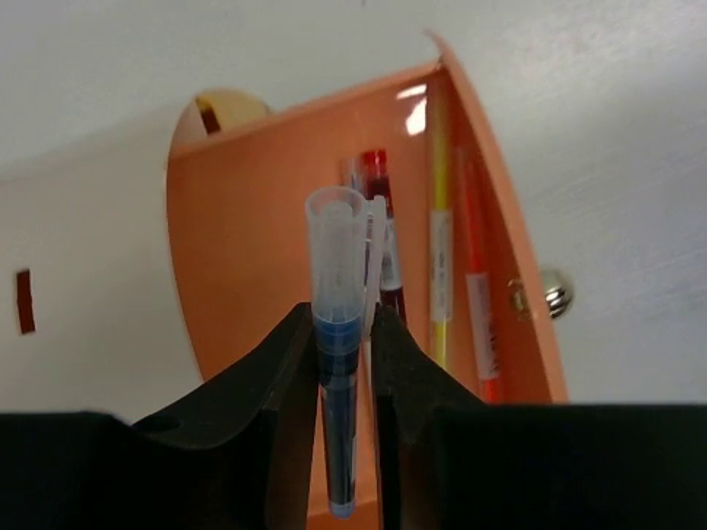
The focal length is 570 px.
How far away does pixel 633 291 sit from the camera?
41.6 cm

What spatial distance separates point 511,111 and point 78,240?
0.980 ft

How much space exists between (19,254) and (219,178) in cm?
7.7

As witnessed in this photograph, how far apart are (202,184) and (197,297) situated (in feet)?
0.16

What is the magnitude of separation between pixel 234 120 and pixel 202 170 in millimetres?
26

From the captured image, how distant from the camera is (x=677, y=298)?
0.41m

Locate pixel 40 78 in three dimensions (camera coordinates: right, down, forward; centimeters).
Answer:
(-22.7, -13.5, 41.2)

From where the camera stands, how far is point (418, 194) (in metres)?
0.23

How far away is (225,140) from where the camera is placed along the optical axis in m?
0.22

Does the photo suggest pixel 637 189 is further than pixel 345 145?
Yes

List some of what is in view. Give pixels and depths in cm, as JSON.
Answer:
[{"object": "orange pen", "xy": [479, 311], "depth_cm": 24.2}, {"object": "open orange drawer", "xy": [238, 259], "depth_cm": 24.4}, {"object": "red pen", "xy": [376, 173], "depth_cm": 22.9}, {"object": "blue pen", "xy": [333, 246], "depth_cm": 11.0}, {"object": "cream drum", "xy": [40, 273], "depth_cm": 19.4}]

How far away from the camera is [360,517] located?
0.26m

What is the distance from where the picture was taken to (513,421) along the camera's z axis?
33 mm

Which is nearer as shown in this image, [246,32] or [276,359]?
[276,359]

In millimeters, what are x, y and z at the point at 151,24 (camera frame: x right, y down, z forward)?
(-141, -168, 395)

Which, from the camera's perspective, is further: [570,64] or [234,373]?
[570,64]

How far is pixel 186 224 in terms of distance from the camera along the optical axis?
9.32 inches

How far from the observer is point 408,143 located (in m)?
0.23
